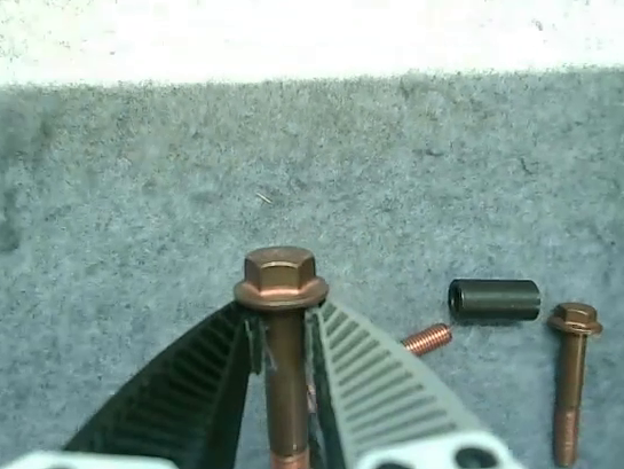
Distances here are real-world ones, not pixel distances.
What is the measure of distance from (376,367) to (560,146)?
0.177 metres

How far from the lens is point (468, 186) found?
0.761 ft

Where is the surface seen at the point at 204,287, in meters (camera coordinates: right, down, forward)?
(-0.048, 0.024, 0.230)

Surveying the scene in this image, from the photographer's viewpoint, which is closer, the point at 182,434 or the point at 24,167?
the point at 182,434

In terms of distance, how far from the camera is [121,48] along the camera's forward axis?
0.225 m

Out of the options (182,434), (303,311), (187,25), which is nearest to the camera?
(182,434)

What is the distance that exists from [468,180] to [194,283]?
131mm

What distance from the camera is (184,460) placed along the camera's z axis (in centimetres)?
8.0

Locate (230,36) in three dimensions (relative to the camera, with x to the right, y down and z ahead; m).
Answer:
(-0.036, -0.087, 0.226)

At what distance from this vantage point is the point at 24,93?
0.737 feet

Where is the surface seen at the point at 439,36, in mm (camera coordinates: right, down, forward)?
(56, -87, 229)

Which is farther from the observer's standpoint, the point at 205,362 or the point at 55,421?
the point at 55,421

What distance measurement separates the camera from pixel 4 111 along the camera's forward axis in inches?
8.85

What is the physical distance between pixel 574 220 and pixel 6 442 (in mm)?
273

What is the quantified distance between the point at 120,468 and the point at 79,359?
17.5cm

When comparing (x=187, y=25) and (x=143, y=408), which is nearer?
(x=143, y=408)

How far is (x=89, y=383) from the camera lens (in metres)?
0.230

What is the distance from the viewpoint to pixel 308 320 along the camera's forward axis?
11.4cm

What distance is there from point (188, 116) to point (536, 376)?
194 mm

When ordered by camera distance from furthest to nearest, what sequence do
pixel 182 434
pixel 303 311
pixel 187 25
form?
1. pixel 187 25
2. pixel 303 311
3. pixel 182 434

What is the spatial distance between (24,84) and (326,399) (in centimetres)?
20.6

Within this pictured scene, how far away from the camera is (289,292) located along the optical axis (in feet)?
0.376

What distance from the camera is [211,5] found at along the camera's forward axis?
0.226m
